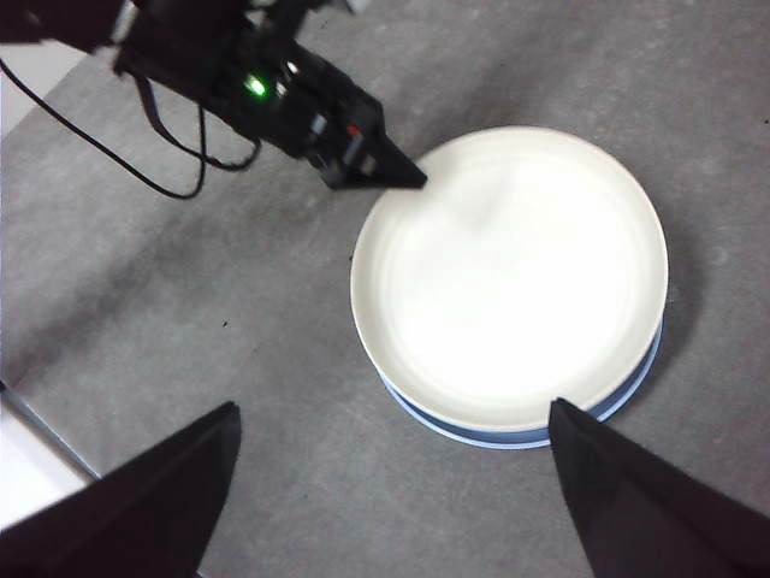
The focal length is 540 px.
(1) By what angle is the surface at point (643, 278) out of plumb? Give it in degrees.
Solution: 46
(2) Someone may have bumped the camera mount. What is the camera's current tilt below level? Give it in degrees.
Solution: 58
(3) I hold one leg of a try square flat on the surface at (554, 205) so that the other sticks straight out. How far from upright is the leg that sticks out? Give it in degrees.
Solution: 19
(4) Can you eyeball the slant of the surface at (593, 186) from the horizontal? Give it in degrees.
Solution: 39
